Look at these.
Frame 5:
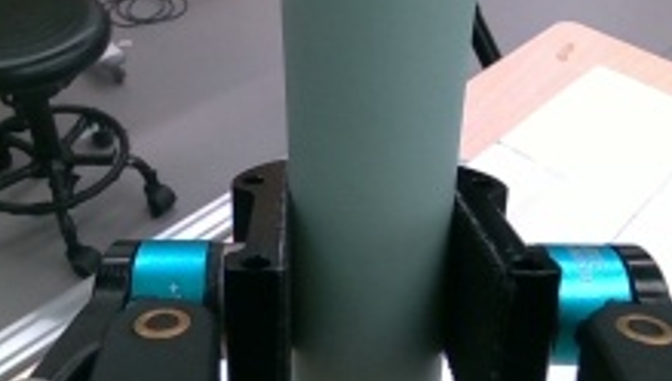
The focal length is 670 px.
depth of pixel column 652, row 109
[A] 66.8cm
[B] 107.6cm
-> [A]
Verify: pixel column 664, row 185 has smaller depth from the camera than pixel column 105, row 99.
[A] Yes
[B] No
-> [A]
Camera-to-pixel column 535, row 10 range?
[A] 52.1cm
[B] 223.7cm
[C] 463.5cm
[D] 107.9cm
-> [B]
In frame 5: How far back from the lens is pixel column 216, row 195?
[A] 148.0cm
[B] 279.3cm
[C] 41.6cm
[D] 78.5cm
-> [A]
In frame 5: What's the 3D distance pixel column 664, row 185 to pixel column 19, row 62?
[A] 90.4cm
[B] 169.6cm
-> [A]
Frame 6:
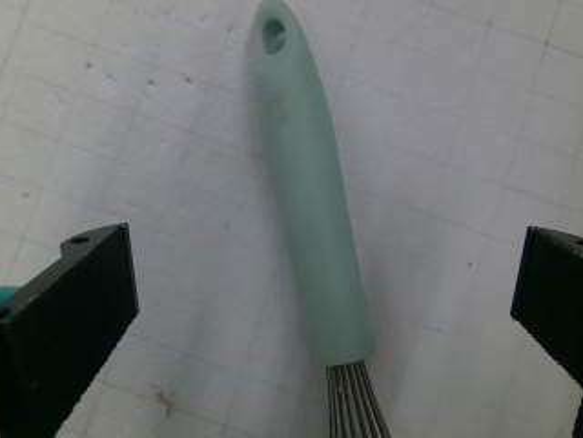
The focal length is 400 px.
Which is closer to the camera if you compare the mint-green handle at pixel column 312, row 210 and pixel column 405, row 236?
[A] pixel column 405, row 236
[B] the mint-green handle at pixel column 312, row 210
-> [B]
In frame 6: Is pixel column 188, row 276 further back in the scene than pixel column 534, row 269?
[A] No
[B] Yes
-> [B]
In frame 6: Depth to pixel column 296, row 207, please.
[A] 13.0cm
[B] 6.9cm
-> [A]
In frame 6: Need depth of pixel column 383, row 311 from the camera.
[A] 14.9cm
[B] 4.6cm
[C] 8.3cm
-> [A]
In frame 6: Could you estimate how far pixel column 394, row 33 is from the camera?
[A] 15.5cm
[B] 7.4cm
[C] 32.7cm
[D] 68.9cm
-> [A]
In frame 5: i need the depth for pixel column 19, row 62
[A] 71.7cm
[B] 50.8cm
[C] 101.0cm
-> [C]
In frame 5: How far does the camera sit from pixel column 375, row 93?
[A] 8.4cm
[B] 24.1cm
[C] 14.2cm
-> [A]
